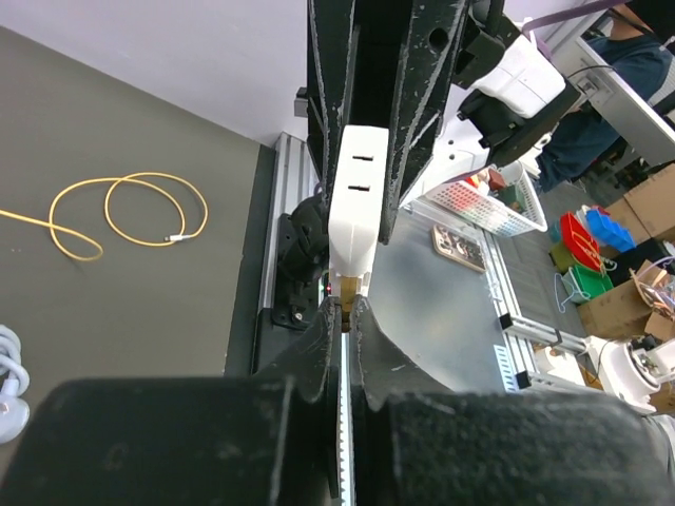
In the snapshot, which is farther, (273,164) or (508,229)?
(508,229)

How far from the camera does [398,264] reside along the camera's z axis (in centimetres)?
77.5

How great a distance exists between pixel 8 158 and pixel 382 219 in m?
0.528

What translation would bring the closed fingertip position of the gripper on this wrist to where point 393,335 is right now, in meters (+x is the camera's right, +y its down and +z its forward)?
(0.081, 0.113, 0.515)

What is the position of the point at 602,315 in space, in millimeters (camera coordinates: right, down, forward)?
(1773, 424, 2784)

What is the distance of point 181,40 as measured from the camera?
0.660 m

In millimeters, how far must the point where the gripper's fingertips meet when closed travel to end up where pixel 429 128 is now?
99

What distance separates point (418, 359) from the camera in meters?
0.662

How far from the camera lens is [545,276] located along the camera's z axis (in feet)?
10.053

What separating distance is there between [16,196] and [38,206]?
0.075 feet

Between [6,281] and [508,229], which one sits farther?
[508,229]

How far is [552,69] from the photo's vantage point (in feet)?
1.414

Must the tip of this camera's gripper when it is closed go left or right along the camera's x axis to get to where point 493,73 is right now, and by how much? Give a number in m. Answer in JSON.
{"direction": "right", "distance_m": 0.139}

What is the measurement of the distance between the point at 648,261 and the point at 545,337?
9.019 feet

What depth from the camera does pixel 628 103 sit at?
801mm

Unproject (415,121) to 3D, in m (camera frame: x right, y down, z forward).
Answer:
(0.028, -0.052, 0.162)

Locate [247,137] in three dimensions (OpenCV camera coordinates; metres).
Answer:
(-0.188, -0.228, 0.808)

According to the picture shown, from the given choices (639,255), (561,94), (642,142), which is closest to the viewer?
(561,94)

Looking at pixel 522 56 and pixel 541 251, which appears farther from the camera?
pixel 541 251

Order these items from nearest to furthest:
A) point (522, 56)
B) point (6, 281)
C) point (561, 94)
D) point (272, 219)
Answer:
1. point (522, 56)
2. point (6, 281)
3. point (561, 94)
4. point (272, 219)

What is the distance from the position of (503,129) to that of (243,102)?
47.2 centimetres

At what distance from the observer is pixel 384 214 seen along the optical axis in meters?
0.158

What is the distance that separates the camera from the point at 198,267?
1.773 feet

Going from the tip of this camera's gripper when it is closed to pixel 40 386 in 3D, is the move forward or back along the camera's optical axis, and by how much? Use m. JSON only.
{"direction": "forward", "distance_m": 0.229}

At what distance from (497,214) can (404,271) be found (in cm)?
36.2

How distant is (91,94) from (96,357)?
0.405m

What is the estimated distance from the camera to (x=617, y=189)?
4741 millimetres
